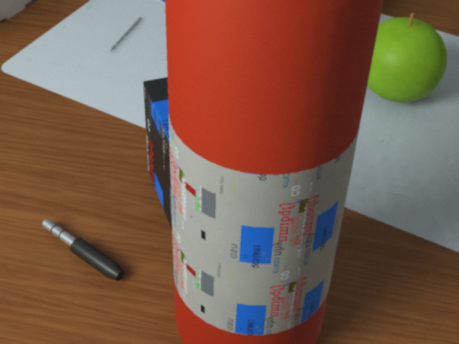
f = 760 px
shallower of point (259, 185) and the plug at (87, 252): Point (259, 185).
point (204, 0) distance to camera: 27 centimetres.
measured depth of point (334, 188): 34 centimetres.
point (316, 254) camera depth: 37 centimetres.
measured distance point (163, 151) to the plug at (87, 252): 8 centimetres.
depth separation point (163, 151) to point (441, 26): 22 centimetres.
point (407, 265) distance from viewpoint: 49 centimetres.
